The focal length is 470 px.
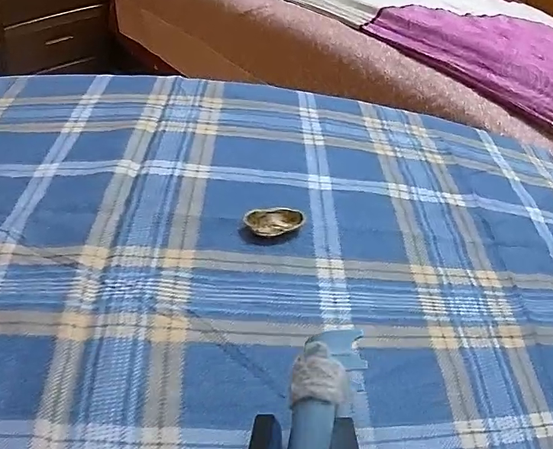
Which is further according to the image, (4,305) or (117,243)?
(117,243)

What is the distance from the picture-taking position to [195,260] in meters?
0.20

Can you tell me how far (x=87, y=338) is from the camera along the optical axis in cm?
16.3

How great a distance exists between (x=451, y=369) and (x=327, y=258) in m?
0.08

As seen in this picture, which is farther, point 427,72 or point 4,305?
point 427,72

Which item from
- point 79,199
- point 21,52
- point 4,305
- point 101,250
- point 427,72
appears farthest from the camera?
point 21,52

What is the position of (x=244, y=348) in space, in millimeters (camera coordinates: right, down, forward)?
(-12, 46, 171)

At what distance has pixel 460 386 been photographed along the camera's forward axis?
0.562 ft

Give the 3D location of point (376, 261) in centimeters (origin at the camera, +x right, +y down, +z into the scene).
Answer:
(4.8, 1.7, 22.1)

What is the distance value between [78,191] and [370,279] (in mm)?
152

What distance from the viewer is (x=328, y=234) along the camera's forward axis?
23.0 centimetres

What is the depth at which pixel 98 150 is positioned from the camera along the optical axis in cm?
25.7

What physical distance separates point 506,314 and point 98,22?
162.6 cm

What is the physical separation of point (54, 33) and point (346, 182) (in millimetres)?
1486

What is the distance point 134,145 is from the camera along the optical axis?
0.27m

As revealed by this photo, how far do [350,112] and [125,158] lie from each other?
0.17 m

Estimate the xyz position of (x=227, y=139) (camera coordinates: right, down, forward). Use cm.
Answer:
(-3.0, -5.3, 28.4)

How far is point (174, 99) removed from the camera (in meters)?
0.32

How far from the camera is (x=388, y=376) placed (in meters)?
0.17

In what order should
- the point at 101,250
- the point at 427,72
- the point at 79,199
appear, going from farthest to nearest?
the point at 427,72 > the point at 79,199 > the point at 101,250

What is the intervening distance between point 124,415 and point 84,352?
0.101ft

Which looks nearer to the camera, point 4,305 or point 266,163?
point 4,305

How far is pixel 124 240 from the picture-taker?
0.672 feet
